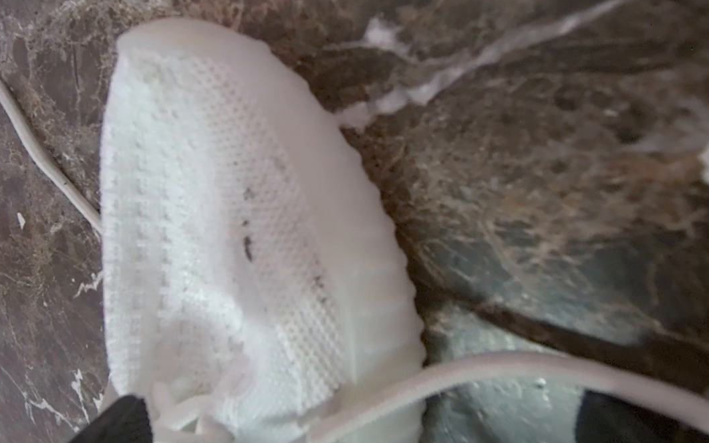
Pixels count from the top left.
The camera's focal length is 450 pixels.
Prompt: Please tell me the depth of the point at 242,324 as seen from the camera. Use cm.
Response: The point at 242,324 sits 11.1 centimeters from the camera.

Prompt: Please tell me the depth of the point at 464,121 as seen from the camera. Use cm.
Response: The point at 464,121 sits 9.4 centimeters from the camera.

Prompt: Please tell me the depth of the point at 266,15 as seen from the camera. Use cm.
Response: The point at 266,15 sits 11.4 centimeters from the camera.

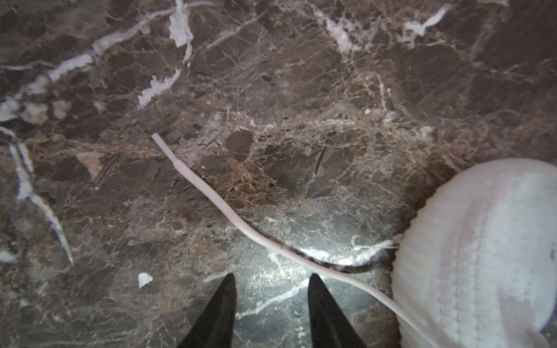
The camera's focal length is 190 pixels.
Prompt: Please tell me the depth of the point at 401,273 as seen from the camera. Use cm.
Response: The point at 401,273 sits 12.5 centimeters from the camera.

Prompt: Please tell me the depth of the point at 318,93 as seen from the camera. Use cm.
Response: The point at 318,93 sits 11.3 centimeters from the camera.

Prompt: Please tell me the depth of the point at 408,253 as seen from the camera. Use cm.
Response: The point at 408,253 sits 12.1 centimeters from the camera.

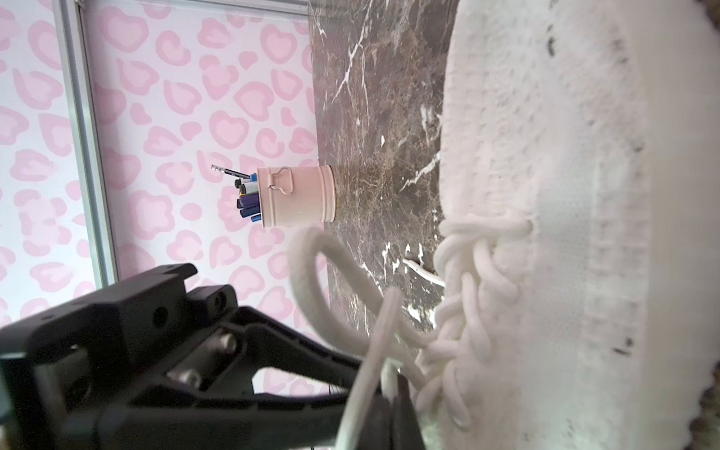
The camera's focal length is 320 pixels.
Prompt: Please tell me the depth of the point at 224,118 as seen from the camera. Use cm.
Response: The point at 224,118 sits 68.5 centimeters from the camera.

Prompt: Please tell me the depth of the point at 398,206 as seen from the camera. Use cm.
Response: The point at 398,206 sits 28.5 centimeters from the camera.

Prompt: Please tell me the depth of the point at 407,275 as seen from the camera. Use cm.
Response: The point at 407,275 sits 27.6 centimeters from the camera.

